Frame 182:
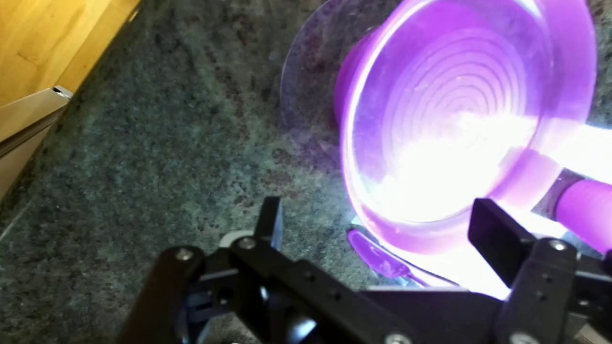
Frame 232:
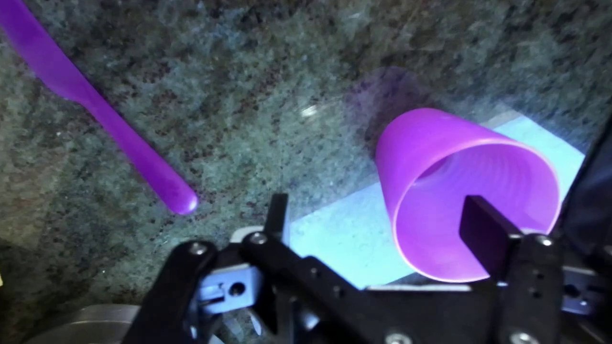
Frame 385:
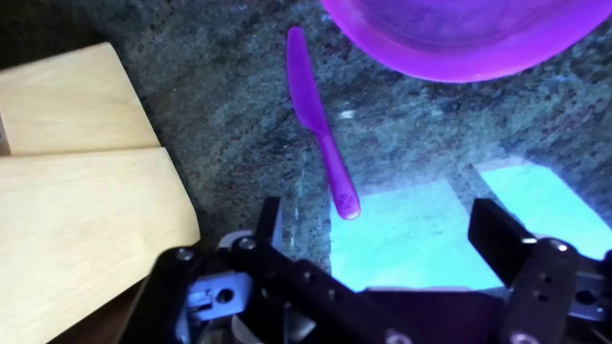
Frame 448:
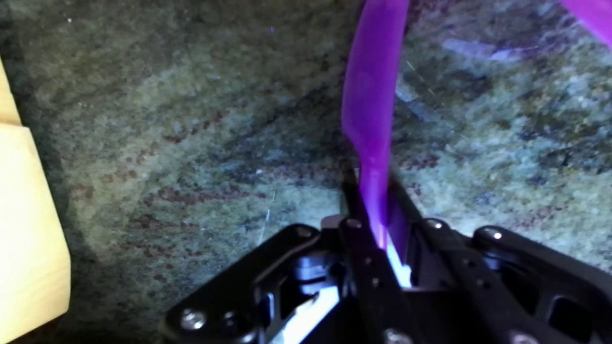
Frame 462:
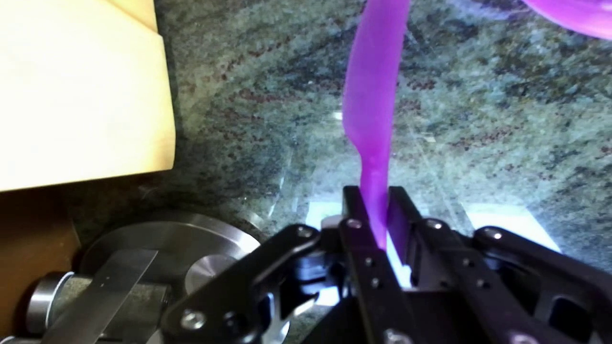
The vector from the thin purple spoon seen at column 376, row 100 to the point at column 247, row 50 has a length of 122 millimeters.
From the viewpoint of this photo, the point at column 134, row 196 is 301 millimeters away.
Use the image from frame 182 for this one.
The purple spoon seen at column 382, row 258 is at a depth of 321 millimeters.
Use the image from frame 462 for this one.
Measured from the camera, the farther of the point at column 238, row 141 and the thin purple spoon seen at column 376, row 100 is the point at column 238, row 141.
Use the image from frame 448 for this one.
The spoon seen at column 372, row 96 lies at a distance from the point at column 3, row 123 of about 150 millimeters.
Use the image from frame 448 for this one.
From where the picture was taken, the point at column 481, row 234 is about 119 millimeters away.
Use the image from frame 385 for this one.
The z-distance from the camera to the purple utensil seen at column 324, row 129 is 287 millimeters.
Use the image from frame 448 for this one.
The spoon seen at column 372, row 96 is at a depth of 143 millimeters.
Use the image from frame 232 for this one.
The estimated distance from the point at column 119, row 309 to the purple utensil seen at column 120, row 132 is 143 millimeters.
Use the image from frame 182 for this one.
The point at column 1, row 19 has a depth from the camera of 878 millimeters.
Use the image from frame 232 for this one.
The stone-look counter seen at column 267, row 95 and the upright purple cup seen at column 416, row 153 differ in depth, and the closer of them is the upright purple cup.
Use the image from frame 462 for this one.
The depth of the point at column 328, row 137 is 261 millimeters.
